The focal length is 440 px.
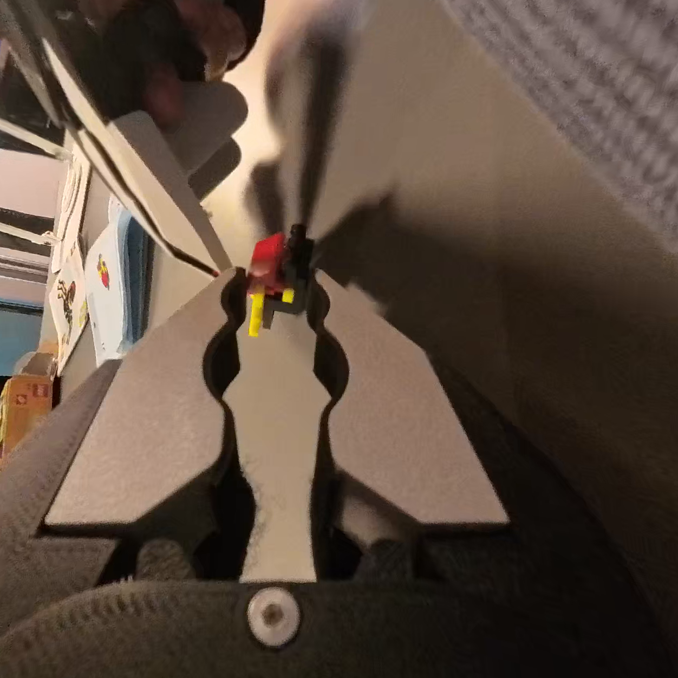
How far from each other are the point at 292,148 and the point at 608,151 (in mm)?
145

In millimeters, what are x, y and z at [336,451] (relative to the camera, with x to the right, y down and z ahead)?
(-1, 19, 76)

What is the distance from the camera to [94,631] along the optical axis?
4.7 centimetres

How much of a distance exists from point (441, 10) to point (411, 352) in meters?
0.117

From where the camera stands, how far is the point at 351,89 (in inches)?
6.63

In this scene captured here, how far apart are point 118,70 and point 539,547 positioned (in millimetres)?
174

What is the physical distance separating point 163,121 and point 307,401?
0.391 feet

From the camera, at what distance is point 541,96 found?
0.095 meters

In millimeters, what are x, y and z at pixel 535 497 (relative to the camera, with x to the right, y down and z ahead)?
(29, 24, 74)

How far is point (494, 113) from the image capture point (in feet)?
0.407

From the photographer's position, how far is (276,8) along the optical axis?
0.722ft

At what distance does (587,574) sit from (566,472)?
0.128 feet

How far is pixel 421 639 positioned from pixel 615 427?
65 millimetres

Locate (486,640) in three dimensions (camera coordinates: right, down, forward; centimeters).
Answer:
(1.5, 3.3, 5.3)

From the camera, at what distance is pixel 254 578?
0.554 feet

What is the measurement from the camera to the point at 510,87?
122 millimetres

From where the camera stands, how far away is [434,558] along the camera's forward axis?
0.065 meters

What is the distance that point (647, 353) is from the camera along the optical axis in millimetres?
94
